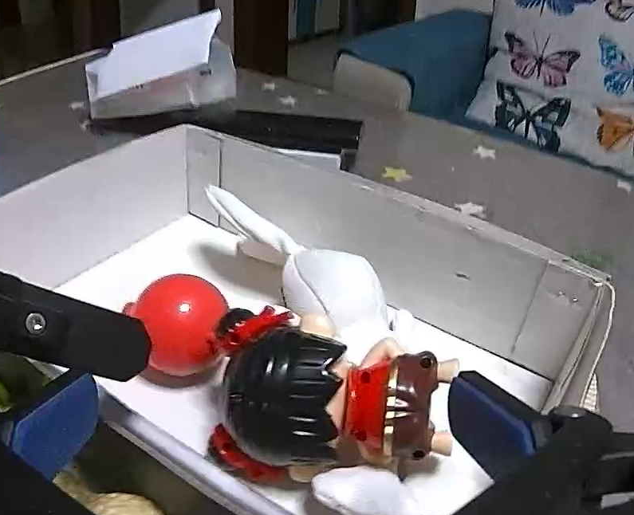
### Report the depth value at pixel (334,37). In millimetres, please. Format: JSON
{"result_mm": 3498}

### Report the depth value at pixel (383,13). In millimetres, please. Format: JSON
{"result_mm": 3541}

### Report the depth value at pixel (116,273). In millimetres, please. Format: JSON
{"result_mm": 354}

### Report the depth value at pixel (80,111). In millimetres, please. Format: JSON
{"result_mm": 591}

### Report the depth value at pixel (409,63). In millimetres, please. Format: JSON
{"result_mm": 1286}

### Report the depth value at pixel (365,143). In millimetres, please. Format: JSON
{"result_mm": 541}

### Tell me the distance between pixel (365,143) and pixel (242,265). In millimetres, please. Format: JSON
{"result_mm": 225}

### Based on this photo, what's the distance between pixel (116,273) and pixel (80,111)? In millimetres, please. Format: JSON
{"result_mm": 317}

